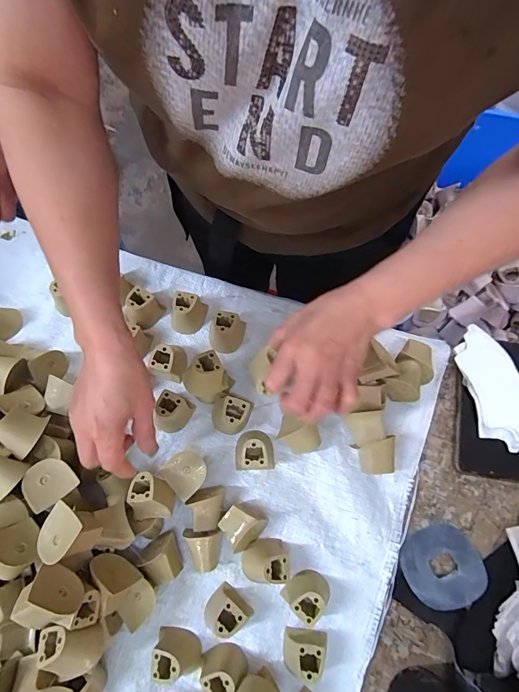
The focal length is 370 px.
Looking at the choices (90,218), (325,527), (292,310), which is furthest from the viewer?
(292,310)

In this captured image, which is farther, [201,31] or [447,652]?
[447,652]

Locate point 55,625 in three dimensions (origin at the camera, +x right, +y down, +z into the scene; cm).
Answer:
(-17.7, 24.3, 28.5)

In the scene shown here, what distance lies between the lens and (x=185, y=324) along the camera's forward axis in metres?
0.466

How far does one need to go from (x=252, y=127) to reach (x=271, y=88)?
0.024 meters

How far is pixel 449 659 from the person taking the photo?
35.6 centimetres

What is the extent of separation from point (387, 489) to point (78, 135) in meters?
0.439

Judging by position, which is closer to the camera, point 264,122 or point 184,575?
point 264,122

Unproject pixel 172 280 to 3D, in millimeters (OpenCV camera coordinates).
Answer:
(-117, -83, 498)

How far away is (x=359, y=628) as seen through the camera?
362 mm

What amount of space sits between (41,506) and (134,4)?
0.359 meters

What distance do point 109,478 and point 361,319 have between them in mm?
297

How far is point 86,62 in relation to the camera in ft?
0.891

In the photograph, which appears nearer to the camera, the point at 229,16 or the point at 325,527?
the point at 229,16

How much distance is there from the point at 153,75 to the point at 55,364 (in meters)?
0.329

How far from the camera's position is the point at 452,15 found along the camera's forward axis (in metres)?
0.179

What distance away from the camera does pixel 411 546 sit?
39.2 cm

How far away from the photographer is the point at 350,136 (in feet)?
0.760

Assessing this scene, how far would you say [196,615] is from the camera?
36.5 cm

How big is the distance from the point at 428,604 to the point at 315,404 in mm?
260

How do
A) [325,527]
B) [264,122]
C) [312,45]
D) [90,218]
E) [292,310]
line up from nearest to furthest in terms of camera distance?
[312,45] → [264,122] → [90,218] → [325,527] → [292,310]

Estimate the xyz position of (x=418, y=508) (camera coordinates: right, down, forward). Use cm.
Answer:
(17.8, 18.5, 41.0)

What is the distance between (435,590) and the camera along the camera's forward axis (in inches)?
14.60
